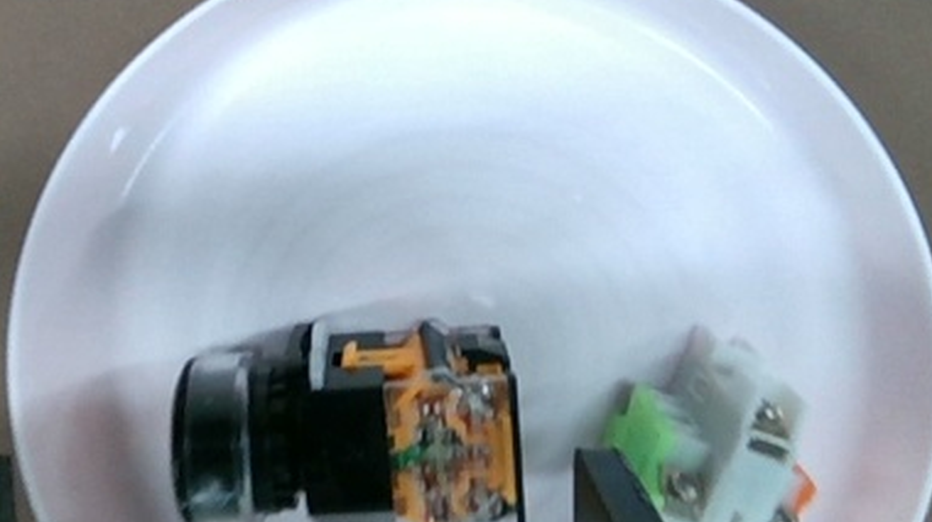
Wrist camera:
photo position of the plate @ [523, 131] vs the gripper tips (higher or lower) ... higher
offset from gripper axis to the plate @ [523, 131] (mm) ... 46 right, 54 up
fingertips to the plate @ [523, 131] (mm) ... 80
